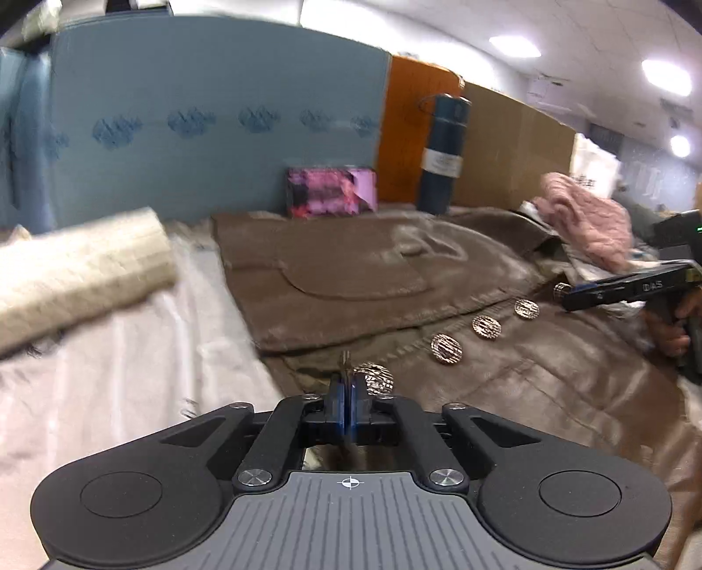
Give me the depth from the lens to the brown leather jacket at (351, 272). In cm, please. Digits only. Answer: 27
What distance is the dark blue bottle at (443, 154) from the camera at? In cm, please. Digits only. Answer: 50
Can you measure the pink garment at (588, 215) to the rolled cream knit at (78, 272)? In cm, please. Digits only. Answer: 72
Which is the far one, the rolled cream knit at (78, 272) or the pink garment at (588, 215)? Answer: pink garment
